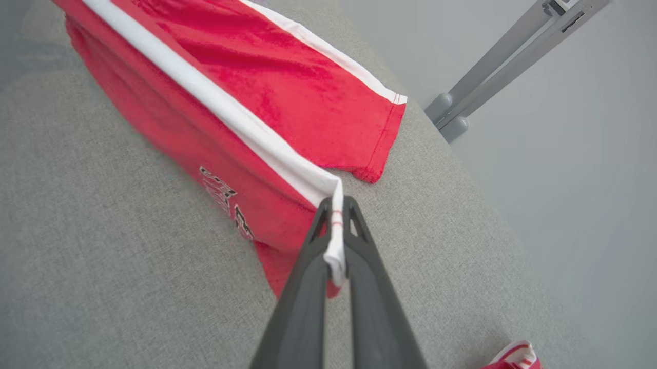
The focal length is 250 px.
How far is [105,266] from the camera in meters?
0.186

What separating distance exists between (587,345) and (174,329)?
46.1 centimetres

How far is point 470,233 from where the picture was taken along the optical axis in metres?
0.296

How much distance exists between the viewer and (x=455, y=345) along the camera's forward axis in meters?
0.235

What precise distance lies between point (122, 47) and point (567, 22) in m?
0.581

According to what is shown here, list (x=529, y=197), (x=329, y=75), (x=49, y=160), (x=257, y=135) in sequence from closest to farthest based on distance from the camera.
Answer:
(x=257, y=135)
(x=49, y=160)
(x=329, y=75)
(x=529, y=197)

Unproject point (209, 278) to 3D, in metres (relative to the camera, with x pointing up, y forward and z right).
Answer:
(-0.076, 0.201, -0.094)

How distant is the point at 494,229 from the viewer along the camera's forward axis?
316 mm

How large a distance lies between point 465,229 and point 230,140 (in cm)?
27.4

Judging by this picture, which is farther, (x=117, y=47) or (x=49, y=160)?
(x=49, y=160)

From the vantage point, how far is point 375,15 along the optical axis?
66.2 centimetres

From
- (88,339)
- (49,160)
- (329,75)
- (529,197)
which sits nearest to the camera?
(88,339)

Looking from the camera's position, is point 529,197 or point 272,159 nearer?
point 272,159

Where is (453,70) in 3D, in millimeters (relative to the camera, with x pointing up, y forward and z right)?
(251, 564, 280)

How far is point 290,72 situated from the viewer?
11.57 inches

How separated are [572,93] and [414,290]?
0.450 m

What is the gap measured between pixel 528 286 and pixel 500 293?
5.4 cm

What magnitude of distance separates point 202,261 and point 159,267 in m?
0.031

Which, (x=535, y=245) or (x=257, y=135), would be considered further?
(x=535, y=245)

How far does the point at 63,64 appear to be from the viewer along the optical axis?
23.3 centimetres

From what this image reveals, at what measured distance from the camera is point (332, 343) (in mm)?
206

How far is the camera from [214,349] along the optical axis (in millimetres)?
185

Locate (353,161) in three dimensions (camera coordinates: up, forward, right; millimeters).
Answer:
(22, 267, 26)
